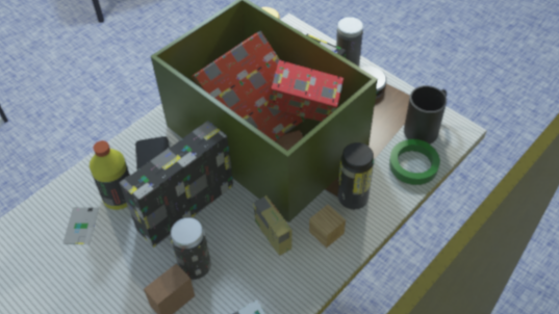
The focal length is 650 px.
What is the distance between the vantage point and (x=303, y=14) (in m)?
2.837

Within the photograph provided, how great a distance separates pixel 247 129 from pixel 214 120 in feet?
0.343

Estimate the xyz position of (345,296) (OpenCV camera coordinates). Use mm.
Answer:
(202, 430, 2014)

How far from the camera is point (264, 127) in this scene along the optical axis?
4.435 ft

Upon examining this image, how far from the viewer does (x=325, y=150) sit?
125.3 centimetres

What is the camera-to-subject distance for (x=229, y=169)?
1326mm

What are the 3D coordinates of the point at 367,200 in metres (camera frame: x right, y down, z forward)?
(0.181, 0.088, 1.328)

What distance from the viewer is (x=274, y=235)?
123.5 centimetres

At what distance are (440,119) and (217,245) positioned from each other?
542 mm

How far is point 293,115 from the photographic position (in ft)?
4.474

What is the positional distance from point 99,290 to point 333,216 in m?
0.463

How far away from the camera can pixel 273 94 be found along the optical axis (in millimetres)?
1266

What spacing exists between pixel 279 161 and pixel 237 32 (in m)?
0.423

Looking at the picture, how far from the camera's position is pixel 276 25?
1.380 metres

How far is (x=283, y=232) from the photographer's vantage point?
4.003 ft

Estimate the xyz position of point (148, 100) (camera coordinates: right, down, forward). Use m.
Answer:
(-0.512, -0.222, 2.537)
